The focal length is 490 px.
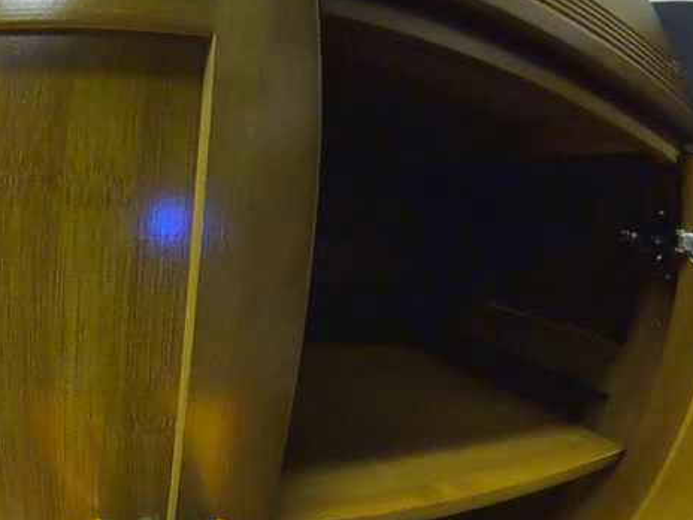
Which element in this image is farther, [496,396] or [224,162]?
[496,396]

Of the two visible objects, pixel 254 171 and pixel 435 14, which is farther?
pixel 435 14

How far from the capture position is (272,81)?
0.12 metres

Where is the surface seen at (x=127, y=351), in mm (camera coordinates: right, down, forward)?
(-59, 28, 117)

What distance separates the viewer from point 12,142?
95mm

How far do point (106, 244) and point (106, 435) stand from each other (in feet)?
0.21

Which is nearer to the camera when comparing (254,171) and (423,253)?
(254,171)

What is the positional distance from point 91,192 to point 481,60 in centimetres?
14.7

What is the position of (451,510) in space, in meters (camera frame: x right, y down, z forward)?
(0.057, 0.118, 0.182)

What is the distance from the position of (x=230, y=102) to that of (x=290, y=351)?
8.1 cm

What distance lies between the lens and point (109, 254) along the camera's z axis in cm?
11.1

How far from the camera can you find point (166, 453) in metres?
0.13

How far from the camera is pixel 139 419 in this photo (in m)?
0.12

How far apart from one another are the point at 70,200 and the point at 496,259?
0.37 meters

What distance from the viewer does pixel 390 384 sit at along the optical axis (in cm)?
34.7

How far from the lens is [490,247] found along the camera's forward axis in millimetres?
425

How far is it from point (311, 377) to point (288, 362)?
21.7 centimetres

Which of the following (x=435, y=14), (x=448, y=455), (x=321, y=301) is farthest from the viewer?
(x=321, y=301)

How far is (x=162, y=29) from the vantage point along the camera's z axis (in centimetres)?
10.7

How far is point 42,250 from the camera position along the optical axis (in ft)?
0.34

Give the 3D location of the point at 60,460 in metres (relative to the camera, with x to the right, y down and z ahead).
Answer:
(-0.080, 0.068, 0.110)

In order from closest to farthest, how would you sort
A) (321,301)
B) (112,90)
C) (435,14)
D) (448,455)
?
(112,90)
(435,14)
(448,455)
(321,301)
